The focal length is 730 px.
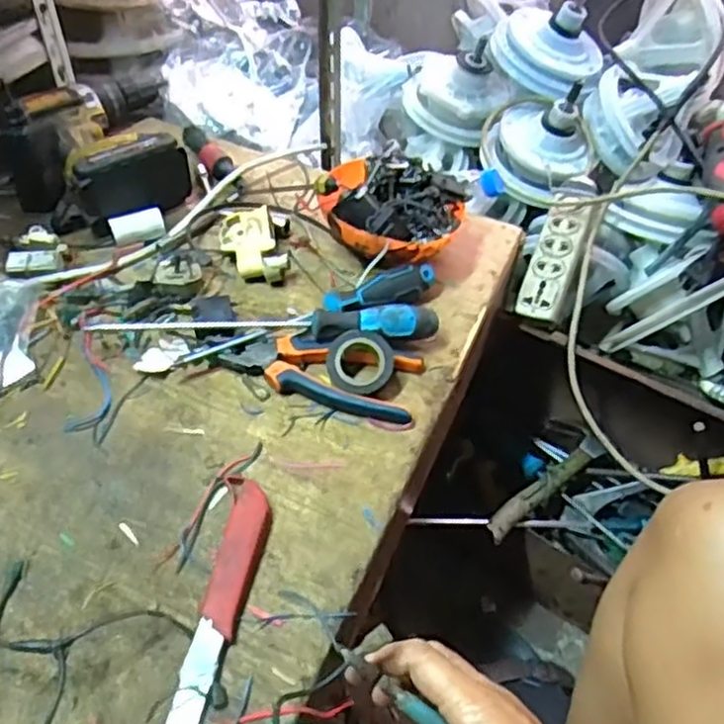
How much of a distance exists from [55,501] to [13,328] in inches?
7.01

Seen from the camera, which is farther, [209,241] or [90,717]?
[209,241]

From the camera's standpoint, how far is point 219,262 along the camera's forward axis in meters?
0.726

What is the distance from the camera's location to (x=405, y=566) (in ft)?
2.715

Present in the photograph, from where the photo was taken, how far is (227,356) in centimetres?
63.8

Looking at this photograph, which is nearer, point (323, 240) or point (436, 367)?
point (436, 367)

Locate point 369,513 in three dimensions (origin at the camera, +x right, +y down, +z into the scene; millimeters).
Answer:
(6, 116, 558)

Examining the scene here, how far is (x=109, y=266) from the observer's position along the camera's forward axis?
0.716 m

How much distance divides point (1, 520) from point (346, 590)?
26.5 centimetres

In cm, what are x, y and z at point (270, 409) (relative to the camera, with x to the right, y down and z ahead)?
(-7.8, 4.1, 62.0)

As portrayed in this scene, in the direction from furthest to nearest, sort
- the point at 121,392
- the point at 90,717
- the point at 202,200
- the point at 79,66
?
the point at 79,66
the point at 202,200
the point at 121,392
the point at 90,717

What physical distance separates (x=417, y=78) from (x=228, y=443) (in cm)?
59.8

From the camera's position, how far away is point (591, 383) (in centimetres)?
86.5

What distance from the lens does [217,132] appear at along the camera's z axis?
2.875ft

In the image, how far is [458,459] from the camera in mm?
849

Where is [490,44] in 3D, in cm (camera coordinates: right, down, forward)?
(15.9, -39.4, 90.2)

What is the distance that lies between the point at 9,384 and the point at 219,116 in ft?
1.451

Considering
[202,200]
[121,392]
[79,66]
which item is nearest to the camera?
[121,392]

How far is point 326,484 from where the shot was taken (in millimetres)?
578

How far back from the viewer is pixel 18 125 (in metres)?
0.715

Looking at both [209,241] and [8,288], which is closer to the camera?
[8,288]

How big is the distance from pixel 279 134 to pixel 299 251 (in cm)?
25.8

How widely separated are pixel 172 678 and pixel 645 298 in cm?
60.6
